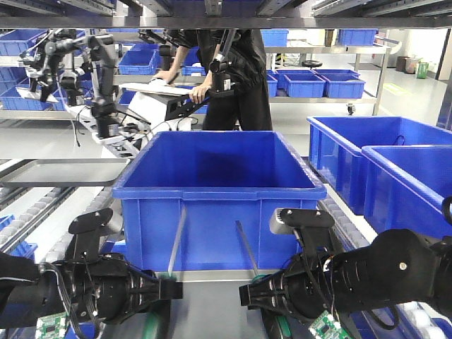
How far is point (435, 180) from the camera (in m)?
0.804
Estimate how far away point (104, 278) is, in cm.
36.8
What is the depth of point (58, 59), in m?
1.480
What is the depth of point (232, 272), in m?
0.609
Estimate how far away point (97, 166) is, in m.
1.257
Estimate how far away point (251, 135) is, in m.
1.004
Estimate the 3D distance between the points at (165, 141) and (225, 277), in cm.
50.9
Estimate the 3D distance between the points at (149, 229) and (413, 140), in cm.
95.4
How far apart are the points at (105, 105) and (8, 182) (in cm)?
56.0
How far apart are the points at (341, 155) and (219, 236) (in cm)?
49.3
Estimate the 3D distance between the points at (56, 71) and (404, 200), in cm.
144.2
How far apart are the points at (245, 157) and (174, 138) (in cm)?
21.3
